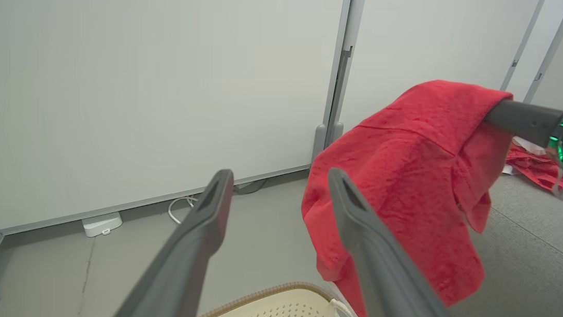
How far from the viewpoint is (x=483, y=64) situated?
3.673 ft

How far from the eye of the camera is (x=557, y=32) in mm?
1039

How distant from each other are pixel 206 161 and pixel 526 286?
2.450ft

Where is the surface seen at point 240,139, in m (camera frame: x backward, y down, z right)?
(-0.792, -0.059, -0.125)

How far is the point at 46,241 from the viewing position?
688 millimetres

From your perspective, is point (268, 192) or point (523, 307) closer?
point (523, 307)

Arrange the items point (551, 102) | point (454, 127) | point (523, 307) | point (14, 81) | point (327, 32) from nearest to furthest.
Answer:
point (454, 127), point (523, 307), point (14, 81), point (327, 32), point (551, 102)

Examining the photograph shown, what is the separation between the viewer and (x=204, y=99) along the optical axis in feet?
2.243

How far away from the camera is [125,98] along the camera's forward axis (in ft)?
1.969

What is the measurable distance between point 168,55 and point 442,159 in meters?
0.616

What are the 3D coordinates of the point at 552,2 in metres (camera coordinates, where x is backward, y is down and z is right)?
(-1.029, -0.706, 1.227)

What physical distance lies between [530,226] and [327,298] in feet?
1.088

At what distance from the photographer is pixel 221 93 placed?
695 mm

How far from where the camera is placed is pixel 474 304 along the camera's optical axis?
1.304 ft

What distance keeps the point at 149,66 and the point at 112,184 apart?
335mm

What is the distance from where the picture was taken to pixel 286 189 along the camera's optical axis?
3.157ft

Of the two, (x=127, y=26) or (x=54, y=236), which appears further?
(x=54, y=236)

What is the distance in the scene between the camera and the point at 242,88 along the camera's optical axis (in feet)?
2.343

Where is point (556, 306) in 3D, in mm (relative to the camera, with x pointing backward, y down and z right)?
(-302, 198, 365)

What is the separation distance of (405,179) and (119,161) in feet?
2.303

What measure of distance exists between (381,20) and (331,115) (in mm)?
342

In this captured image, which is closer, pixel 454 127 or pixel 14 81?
pixel 454 127

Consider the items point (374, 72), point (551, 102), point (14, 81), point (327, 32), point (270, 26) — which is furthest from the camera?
point (551, 102)
